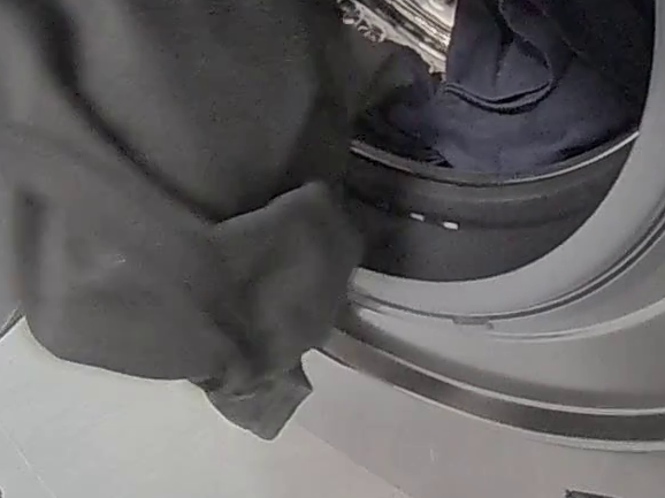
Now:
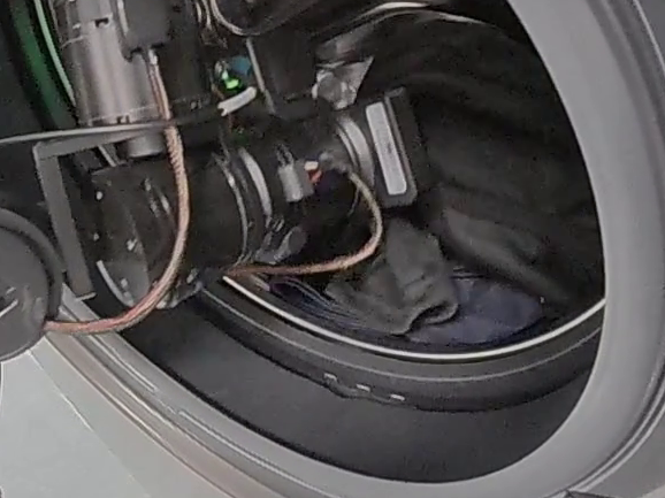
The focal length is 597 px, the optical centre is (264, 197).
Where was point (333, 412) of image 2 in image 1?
[385, 233]
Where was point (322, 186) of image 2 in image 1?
moved
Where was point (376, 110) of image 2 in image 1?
moved
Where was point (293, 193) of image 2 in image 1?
moved
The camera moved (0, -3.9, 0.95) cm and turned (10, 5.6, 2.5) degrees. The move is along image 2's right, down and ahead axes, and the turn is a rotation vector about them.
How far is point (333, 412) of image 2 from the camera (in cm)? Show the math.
In image 1: (385, 233)
Lens distortion: too large to triangulate
Estimated depth ~ 28.6 cm
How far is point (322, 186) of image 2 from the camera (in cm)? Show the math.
In image 1: it moved, so can't triangulate
Estimated depth ~ 25.8 cm
